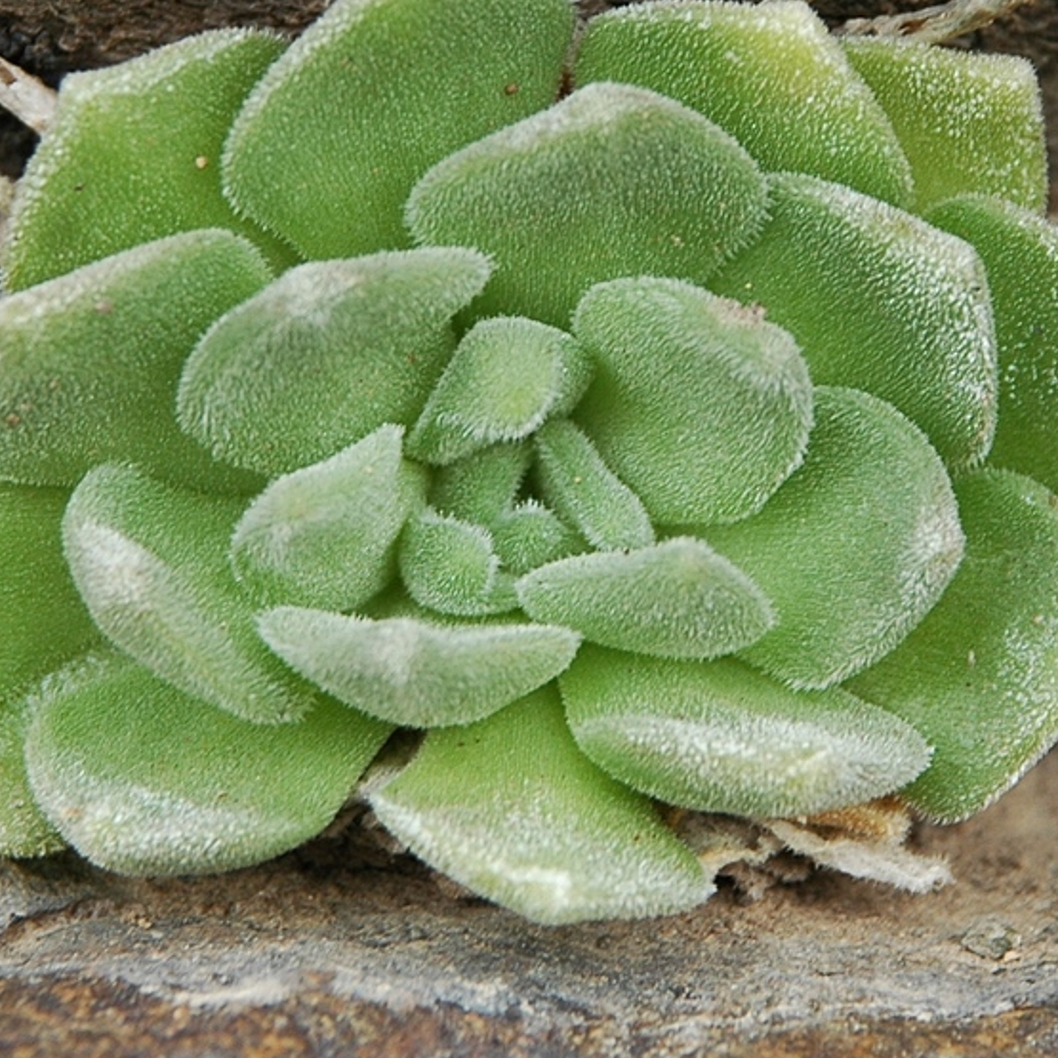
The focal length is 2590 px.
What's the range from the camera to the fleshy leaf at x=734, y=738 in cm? ~11.5 centimeters
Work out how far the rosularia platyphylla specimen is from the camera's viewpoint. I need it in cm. ~12.2 centimeters
